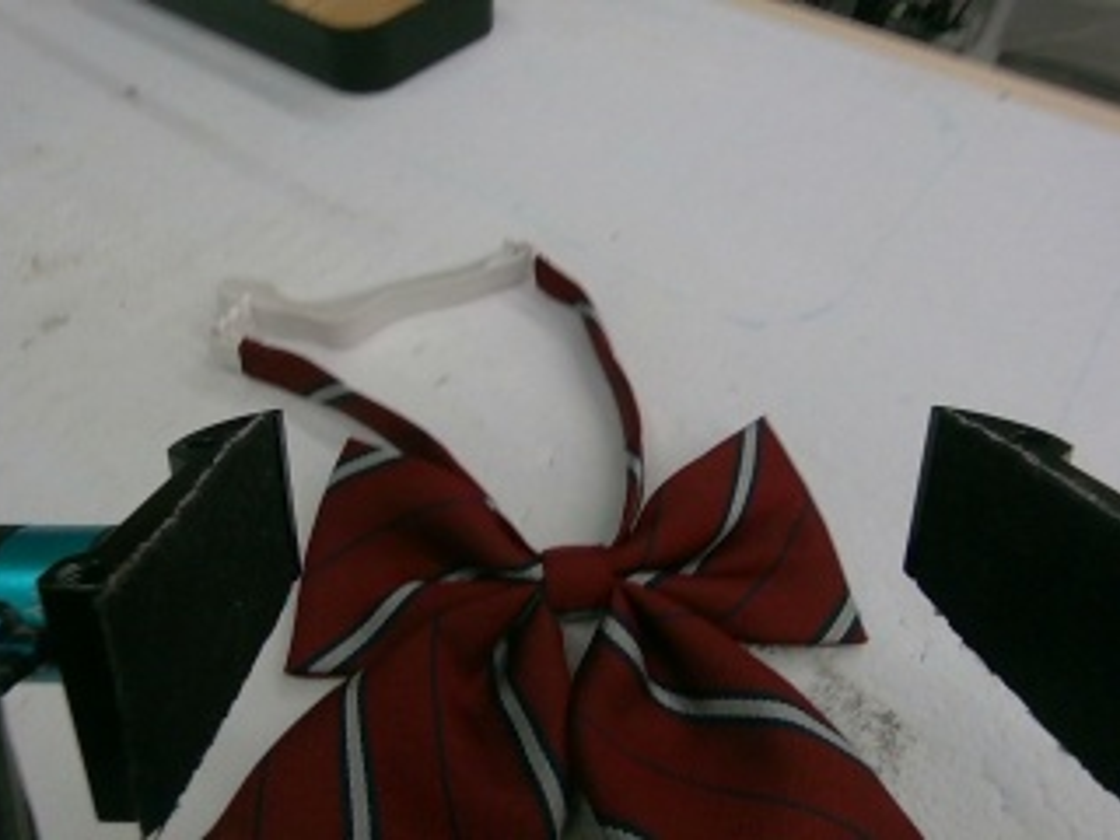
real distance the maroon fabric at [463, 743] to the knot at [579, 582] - 1.7 inches
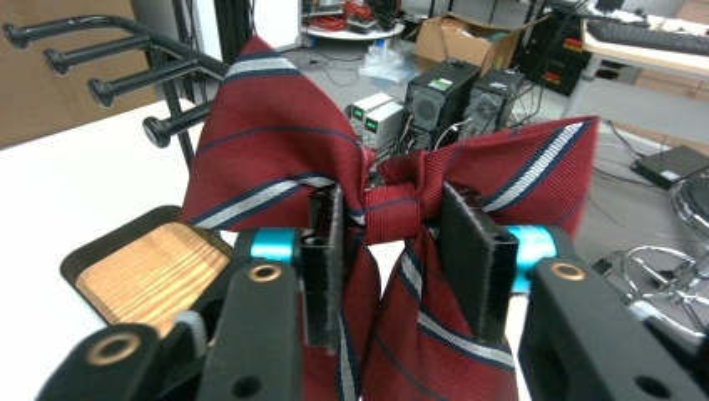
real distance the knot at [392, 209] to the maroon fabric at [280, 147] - 1.4 inches
